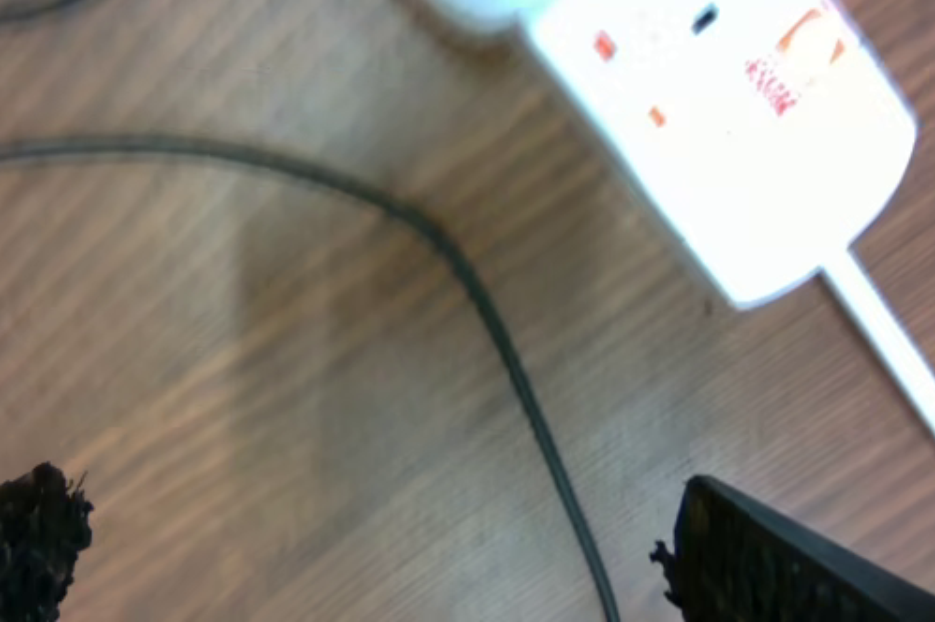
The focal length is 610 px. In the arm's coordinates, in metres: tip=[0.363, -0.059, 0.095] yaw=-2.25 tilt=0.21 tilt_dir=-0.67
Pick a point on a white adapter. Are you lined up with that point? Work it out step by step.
White adapter: pixel (699, 47)
Spot straight below the gripper: (387, 319)
Offset right in the image ≈ 0.077 m
Offset up in the image ≈ 0.079 m
Image right, in the arm's axes = (cos(yaw), sin(yaw)) = (cos(-2.25), sin(-2.25)) = (-0.628, -0.778)
Image up, in the arm's axes = (-sin(yaw), cos(yaw)) = (0.778, -0.628)
Move = offset right × image right + offset up × image up = 0.077 × (-0.628, -0.778) + 0.079 × (0.778, -0.628) = (0.013, -0.110) m
Target = tip + move = (0.363, -0.059) + (0.013, -0.110) = (0.376, -0.169) m
Length of the move = √(0.013² + (-0.110)²) = 0.111 m
Lined up (within 0.02 m)? 0.111 ≥ 0.02, so no
